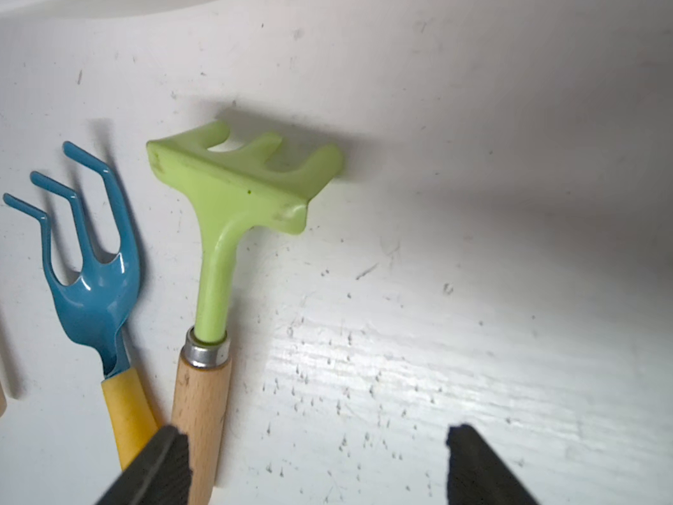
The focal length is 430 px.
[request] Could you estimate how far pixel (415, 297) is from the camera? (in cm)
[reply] about 17.0 centimeters
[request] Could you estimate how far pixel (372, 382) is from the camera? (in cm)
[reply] about 18.4 centimeters
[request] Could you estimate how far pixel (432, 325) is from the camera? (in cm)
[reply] about 17.0 centimeters
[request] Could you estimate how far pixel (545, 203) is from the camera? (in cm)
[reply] about 14.7 centimeters
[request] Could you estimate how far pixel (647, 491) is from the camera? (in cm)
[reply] about 15.2 centimeters
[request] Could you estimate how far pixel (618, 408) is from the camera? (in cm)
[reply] about 15.1 centimeters
